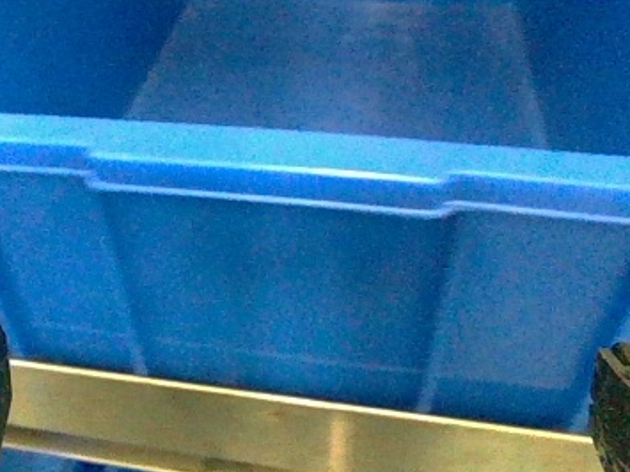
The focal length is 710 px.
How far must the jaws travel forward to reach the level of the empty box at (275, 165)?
12.5 centimetres
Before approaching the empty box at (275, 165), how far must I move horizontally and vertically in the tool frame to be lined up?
0.4 centimetres to the right and 3.4 centimetres down
